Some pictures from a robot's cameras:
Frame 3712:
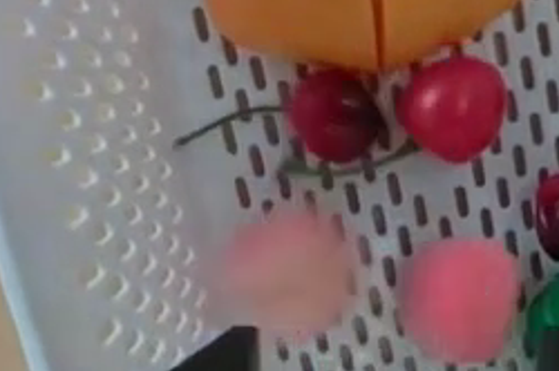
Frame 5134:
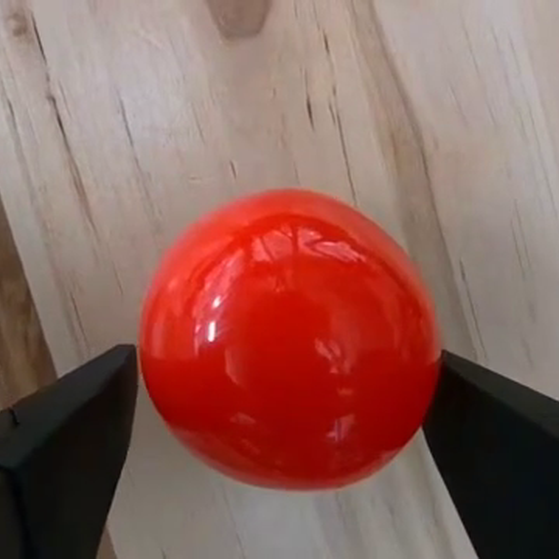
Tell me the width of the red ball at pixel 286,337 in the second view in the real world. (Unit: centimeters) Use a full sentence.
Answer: The width of the red ball at pixel 286,337 in the second view is 5.4 cm.
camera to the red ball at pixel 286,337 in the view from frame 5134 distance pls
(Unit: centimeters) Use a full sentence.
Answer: Looking through the camera, the red ball at pixel 286,337 in the view from frame 5134 is about 7.8 cm away.
